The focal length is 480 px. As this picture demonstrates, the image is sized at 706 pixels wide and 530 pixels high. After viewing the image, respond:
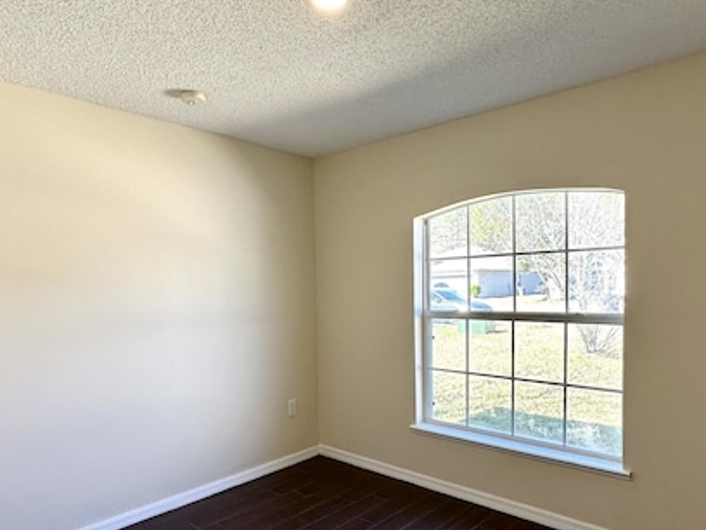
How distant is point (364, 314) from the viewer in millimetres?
3661

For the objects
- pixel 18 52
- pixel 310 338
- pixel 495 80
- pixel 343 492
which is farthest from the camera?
pixel 310 338

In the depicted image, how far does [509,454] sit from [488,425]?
0.27 metres

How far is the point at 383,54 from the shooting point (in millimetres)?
2312

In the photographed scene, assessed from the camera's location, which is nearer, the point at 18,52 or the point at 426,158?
the point at 18,52

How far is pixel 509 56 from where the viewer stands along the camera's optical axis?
7.69ft

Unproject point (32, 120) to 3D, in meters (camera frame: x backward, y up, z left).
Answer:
(-2.56, 0.74, 1.67)

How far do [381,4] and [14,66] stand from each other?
1744mm

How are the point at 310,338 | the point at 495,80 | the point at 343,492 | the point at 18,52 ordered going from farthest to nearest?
the point at 310,338 → the point at 343,492 → the point at 495,80 → the point at 18,52

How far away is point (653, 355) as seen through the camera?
7.83 feet

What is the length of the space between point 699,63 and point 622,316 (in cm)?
123

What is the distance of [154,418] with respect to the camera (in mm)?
2916

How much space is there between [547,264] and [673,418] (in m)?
1.02

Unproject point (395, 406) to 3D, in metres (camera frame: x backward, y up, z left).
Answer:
(-3.43, -1.04, -0.31)

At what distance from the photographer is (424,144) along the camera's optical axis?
334 centimetres

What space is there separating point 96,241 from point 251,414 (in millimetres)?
1593

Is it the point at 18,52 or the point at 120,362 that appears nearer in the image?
the point at 18,52

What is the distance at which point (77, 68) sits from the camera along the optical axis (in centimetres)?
236

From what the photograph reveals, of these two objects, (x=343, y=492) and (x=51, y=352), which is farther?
(x=343, y=492)

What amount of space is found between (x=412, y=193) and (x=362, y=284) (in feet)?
2.57

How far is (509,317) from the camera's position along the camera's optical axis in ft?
9.82

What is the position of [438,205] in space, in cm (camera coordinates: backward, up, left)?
(-325, 38, -57)

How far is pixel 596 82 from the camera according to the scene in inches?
103
